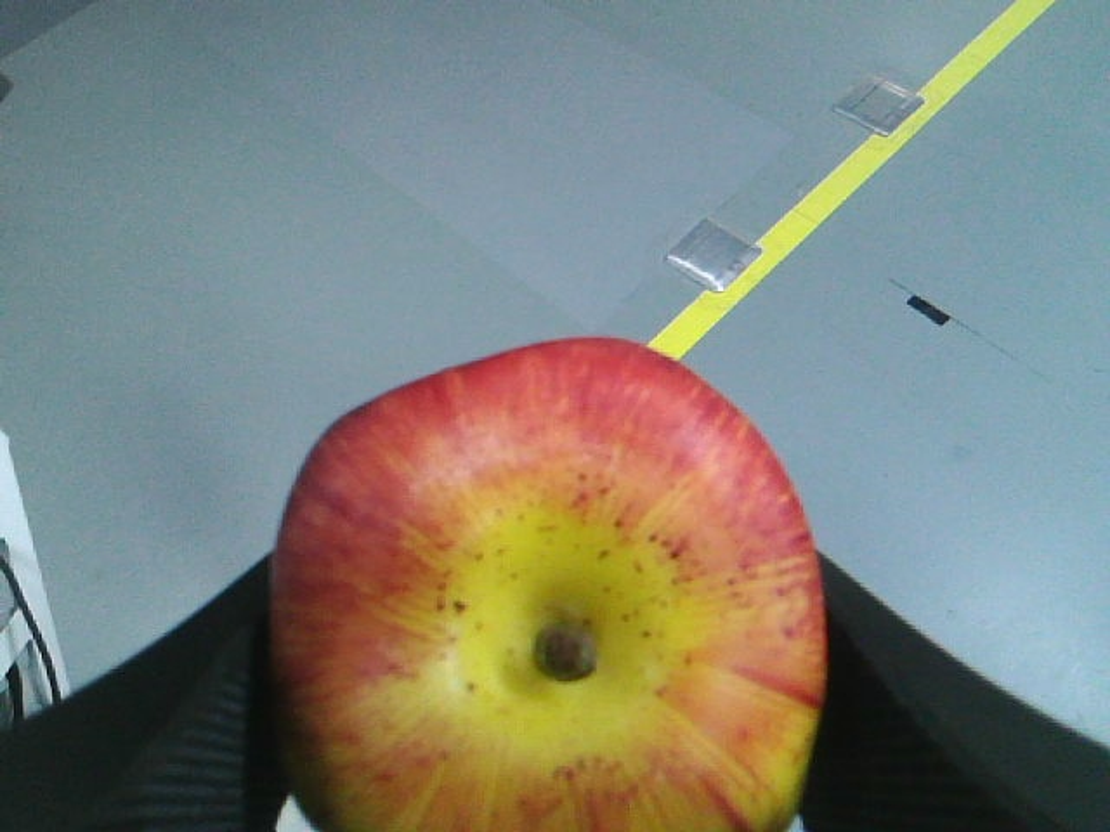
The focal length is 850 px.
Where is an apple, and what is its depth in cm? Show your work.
Location: (548, 607)
Edge pixels: (271, 584), (819, 584)
Span in the image = 819 - 271 = 548 px
Real span ≈ 6.3 cm
Distance = focal length * real span / span in the image = 850 * 6.3 / 548 = 9.8 cm
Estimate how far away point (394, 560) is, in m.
0.094
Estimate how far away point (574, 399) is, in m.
0.103
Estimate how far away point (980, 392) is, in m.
1.243
